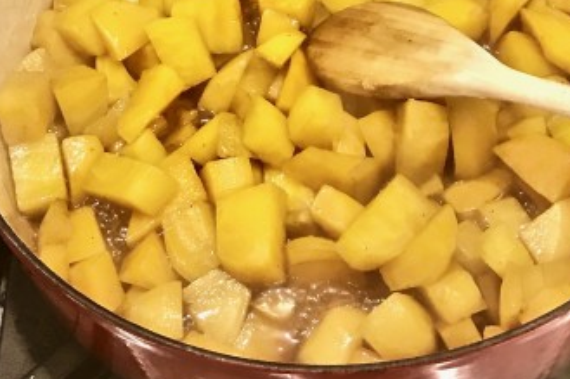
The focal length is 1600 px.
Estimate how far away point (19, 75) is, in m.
0.732
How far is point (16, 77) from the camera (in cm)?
73.0
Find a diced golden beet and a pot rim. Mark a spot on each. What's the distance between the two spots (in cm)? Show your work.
Diced golden beet: pixel (385, 225), depth ≈ 64.4 cm
Pot rim: pixel (388, 364), depth ≈ 54.7 cm
Gap in the image plane ≈ 3.9 cm
Depth gap = 64.4 − 54.7 = 9.7 cm
Distance = √(gap in the image plane² + depth gap²) = √(3.9² + 9.7²) = 10.5 cm
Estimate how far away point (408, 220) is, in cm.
65.0
